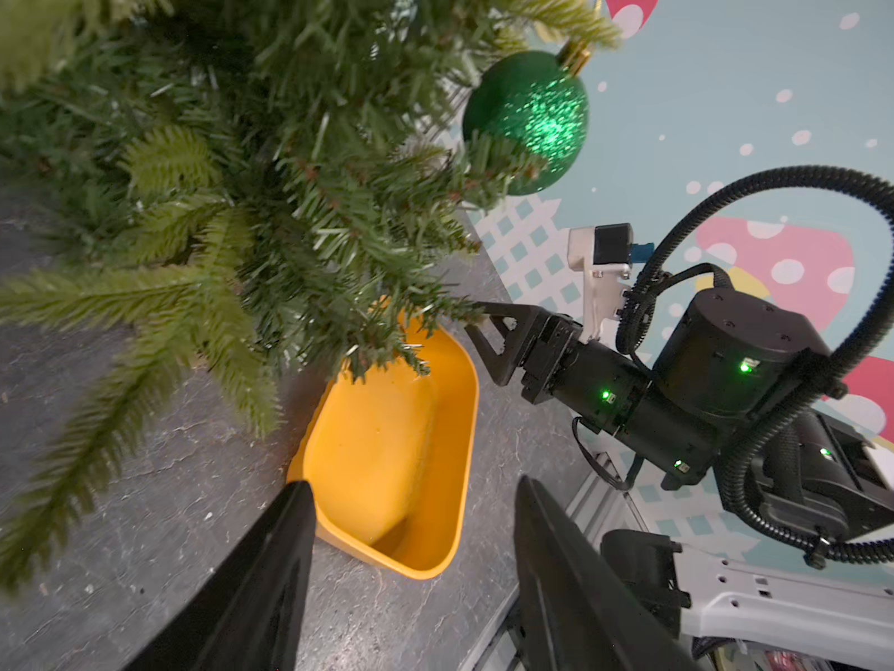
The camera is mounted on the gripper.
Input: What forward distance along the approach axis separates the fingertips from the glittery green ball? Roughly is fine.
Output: 11 cm.
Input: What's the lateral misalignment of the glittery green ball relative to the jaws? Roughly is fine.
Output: Right: 5 cm.
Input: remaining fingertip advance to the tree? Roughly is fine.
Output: 14 cm.
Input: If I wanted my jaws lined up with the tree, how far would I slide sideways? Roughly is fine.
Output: Left: 8 cm.
